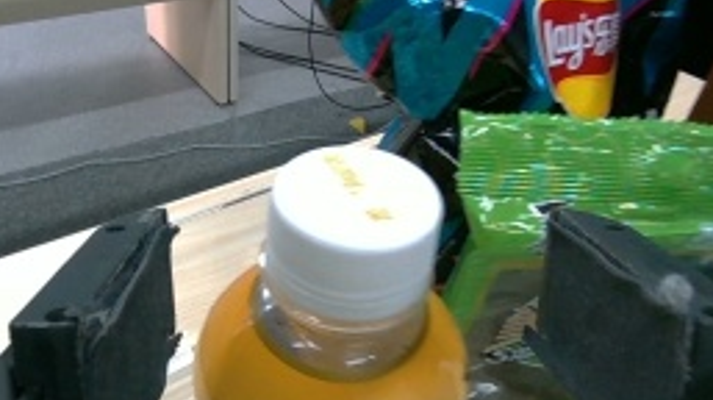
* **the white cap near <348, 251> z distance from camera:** 9.5 cm
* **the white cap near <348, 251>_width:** 2.8 cm
